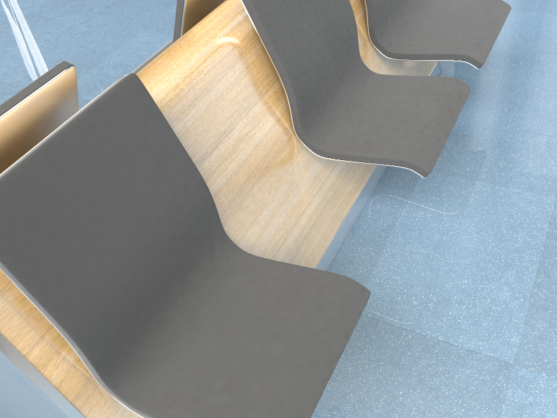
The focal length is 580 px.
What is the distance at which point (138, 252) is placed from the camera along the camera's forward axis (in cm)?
125

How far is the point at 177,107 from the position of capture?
1451mm

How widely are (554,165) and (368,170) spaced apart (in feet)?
2.35

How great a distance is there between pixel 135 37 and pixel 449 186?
2.19 meters

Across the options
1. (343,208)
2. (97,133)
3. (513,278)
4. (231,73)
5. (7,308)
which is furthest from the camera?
(343,208)

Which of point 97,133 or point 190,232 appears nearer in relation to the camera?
point 97,133

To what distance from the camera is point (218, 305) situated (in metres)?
1.42

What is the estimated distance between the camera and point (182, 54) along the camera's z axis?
1537 mm

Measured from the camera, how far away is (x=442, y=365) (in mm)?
1649

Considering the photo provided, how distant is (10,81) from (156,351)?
8.28 ft

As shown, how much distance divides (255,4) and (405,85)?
0.67 metres

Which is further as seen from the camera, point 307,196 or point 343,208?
point 343,208

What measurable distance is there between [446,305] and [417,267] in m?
0.17

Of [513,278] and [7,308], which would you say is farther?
[513,278]

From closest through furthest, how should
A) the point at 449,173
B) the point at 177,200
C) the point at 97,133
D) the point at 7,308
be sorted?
the point at 7,308 → the point at 97,133 → the point at 177,200 → the point at 449,173

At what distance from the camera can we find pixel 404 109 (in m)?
1.91

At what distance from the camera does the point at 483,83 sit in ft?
8.83

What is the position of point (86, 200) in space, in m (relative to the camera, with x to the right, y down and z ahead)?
(-0.39, -0.02, 1.16)

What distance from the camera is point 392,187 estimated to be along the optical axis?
223cm

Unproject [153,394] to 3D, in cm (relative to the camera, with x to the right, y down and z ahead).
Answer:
(-27, 41, 126)

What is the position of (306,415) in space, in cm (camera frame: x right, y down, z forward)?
(6, 42, 118)

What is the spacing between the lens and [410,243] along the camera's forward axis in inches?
79.1

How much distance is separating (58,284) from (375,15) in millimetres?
1590
